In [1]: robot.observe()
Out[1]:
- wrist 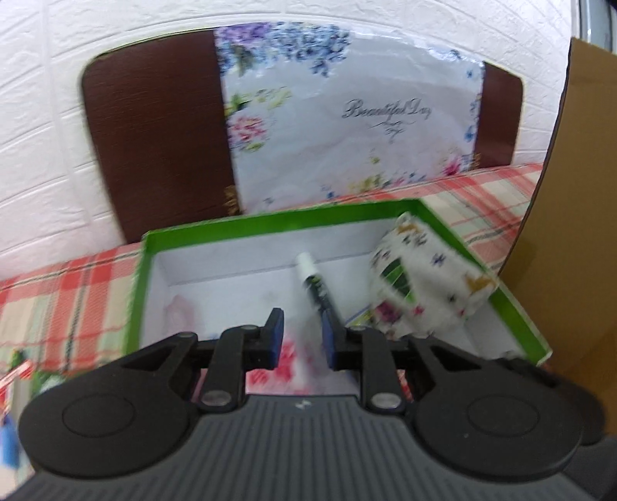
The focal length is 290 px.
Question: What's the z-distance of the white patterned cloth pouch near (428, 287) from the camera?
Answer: Estimated at 7.8 in.

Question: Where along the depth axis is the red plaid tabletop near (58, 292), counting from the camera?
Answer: The camera is 10.1 in from the red plaid tabletop near (58, 292).

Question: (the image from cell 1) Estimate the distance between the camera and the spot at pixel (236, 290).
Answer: Around 10.6 in.

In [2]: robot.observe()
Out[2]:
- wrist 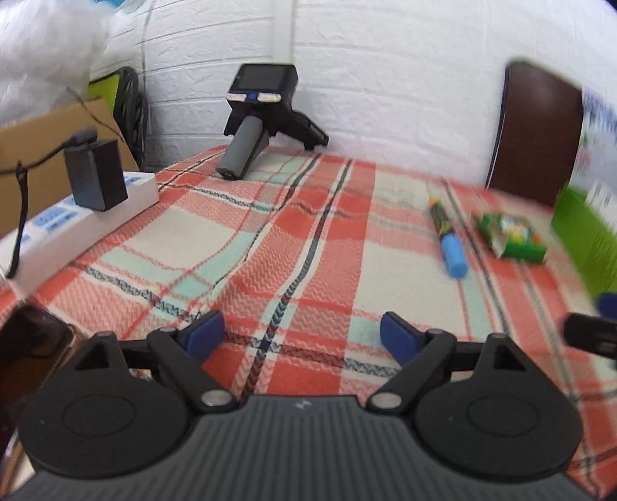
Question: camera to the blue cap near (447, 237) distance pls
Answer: Approximately 8.7 in.

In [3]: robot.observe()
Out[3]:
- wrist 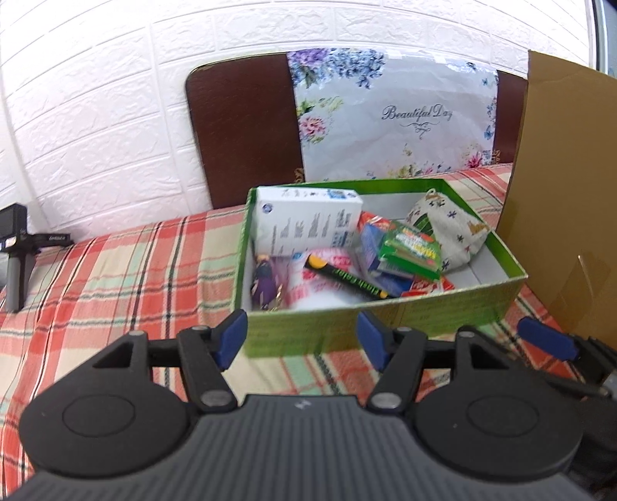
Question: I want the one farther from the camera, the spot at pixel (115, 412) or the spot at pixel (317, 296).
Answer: the spot at pixel (317, 296)

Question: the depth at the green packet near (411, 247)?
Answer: Maybe 9.9 in.

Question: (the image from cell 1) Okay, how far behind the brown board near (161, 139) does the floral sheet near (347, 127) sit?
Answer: Roughly 3.1 in farther from the camera.

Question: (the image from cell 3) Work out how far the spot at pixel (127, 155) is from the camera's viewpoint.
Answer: Roughly 16.0 in from the viewpoint.

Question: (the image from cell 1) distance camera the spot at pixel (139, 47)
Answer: Approximately 8.5 in.

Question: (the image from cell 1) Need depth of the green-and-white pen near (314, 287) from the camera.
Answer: 9.6 in.

